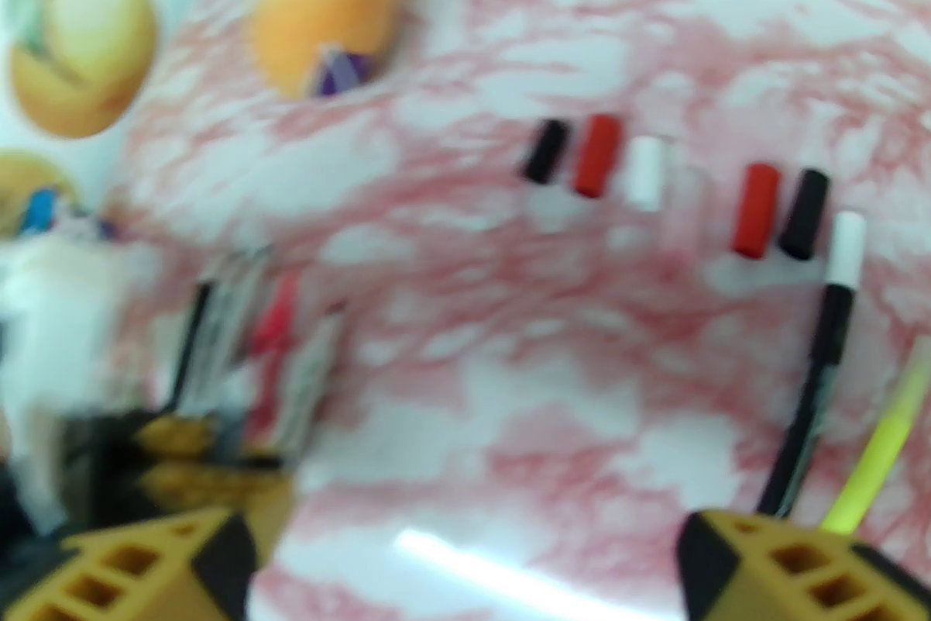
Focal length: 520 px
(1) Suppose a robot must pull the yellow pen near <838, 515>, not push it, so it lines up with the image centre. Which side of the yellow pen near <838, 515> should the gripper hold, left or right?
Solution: left
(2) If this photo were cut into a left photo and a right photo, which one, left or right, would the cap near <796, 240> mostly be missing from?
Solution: left
